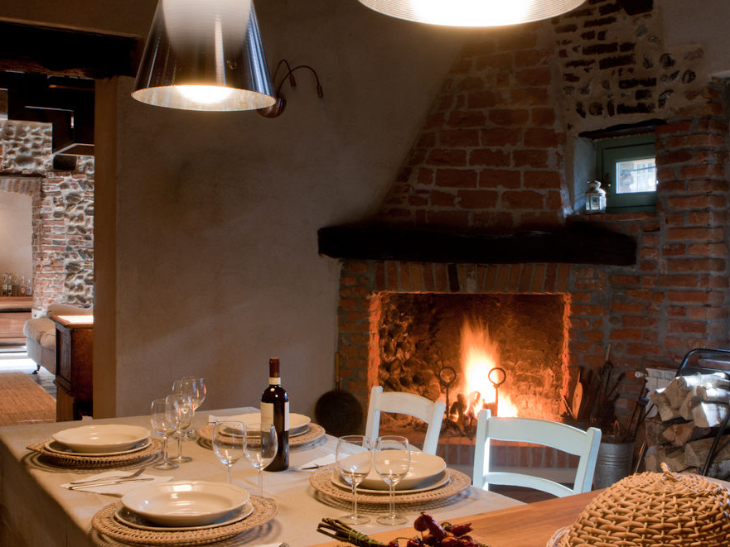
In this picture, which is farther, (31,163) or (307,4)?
(31,163)

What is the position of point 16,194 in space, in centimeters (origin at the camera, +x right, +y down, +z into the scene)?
(-525, -122, 1329)

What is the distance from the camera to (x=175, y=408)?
7.08 feet

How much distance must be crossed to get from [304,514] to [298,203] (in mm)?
2736

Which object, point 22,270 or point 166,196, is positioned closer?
point 166,196

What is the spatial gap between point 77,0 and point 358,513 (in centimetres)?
296

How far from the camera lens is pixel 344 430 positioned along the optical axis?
4400 millimetres

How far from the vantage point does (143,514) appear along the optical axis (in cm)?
169

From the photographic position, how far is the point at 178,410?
2163 millimetres

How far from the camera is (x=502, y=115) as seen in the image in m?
4.40

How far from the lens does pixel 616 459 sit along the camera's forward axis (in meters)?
3.89

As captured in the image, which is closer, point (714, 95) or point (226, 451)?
point (226, 451)

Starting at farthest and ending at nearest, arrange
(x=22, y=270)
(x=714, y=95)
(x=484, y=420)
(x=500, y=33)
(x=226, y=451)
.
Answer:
(x=22, y=270), (x=500, y=33), (x=714, y=95), (x=484, y=420), (x=226, y=451)

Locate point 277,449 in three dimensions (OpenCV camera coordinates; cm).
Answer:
(-21, 44, 218)

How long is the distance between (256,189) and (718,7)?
2.35 metres

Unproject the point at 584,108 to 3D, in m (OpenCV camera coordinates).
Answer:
(1.13, -0.84, 4.24)

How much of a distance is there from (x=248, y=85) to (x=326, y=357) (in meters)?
2.65

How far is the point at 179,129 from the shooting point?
409 cm

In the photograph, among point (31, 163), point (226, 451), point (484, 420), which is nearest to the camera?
point (226, 451)

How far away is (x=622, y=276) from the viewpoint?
4133 millimetres

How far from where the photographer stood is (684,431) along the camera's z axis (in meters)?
3.45

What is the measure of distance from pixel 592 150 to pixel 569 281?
2.37 ft

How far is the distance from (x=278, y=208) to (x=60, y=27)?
1296mm
